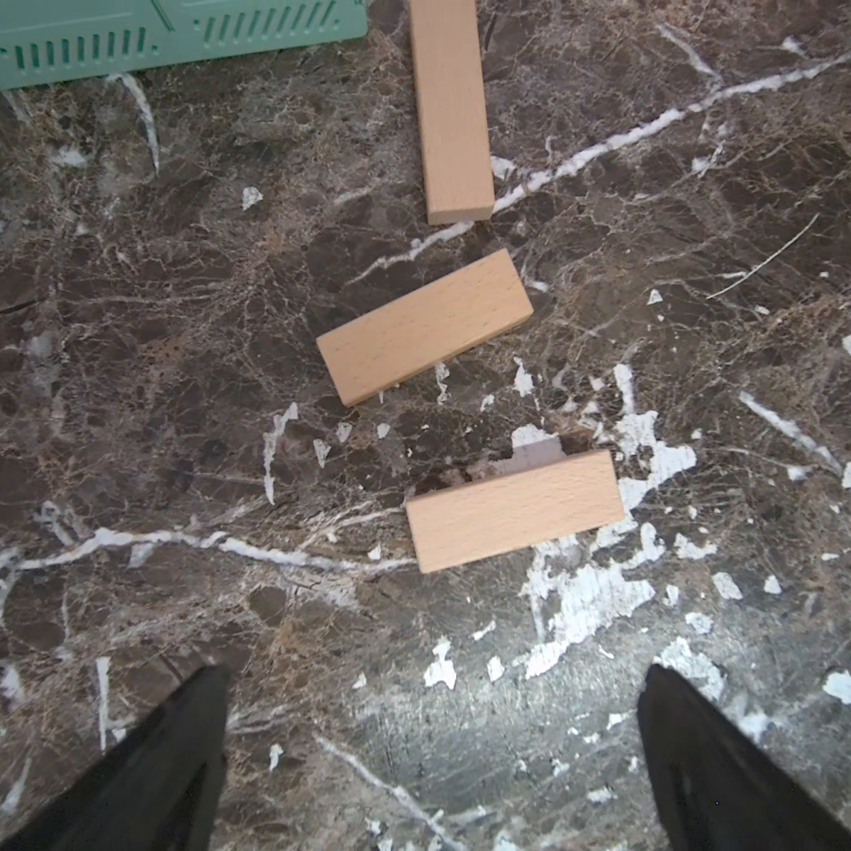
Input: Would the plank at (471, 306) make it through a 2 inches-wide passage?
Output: yes
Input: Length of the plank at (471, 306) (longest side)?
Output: around 3.5 inches
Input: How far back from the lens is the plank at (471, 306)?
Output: About 8.0 inches from the camera.
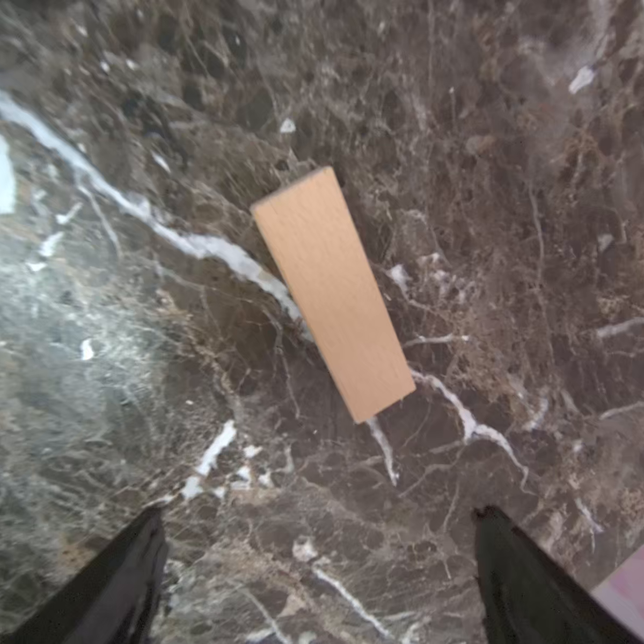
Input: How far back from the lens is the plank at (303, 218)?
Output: About 4.7 inches from the camera.
